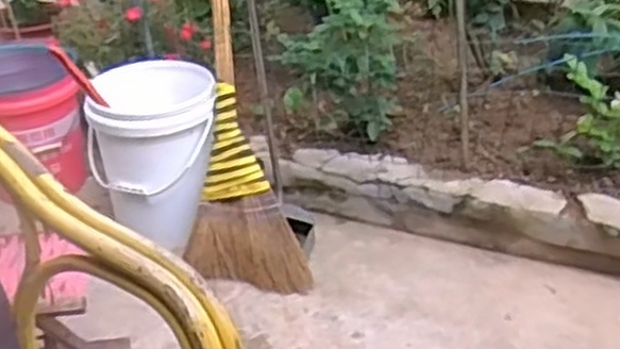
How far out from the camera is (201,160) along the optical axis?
5.788ft

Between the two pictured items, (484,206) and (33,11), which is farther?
(33,11)

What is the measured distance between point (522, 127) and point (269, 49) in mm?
728

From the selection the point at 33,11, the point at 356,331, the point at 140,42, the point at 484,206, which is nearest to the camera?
the point at 356,331

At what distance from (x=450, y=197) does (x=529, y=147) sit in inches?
13.28

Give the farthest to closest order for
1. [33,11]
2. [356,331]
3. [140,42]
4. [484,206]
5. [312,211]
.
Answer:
1. [33,11]
2. [140,42]
3. [312,211]
4. [484,206]
5. [356,331]

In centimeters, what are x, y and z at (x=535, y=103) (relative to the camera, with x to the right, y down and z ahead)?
(63.9, -20.0, 223.2)

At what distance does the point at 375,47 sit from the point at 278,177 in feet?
1.334

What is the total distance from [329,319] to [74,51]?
1059mm

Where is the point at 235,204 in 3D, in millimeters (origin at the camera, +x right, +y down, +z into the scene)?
(-167, 68, 1775)

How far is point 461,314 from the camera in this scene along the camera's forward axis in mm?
1654

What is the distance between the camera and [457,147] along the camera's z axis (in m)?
2.016

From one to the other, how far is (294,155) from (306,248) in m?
0.257

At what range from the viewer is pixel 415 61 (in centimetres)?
260.1

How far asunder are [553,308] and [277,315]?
59.2 centimetres

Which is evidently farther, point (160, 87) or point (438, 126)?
point (438, 126)

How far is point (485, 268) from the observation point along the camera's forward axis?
1.813 m

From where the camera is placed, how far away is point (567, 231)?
69.67 inches

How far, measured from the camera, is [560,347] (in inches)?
62.41

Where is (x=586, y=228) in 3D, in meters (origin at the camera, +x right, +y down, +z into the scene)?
(0.617, 0.120, 1.761)

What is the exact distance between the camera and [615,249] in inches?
69.25

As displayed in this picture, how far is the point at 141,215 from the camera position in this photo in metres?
1.842
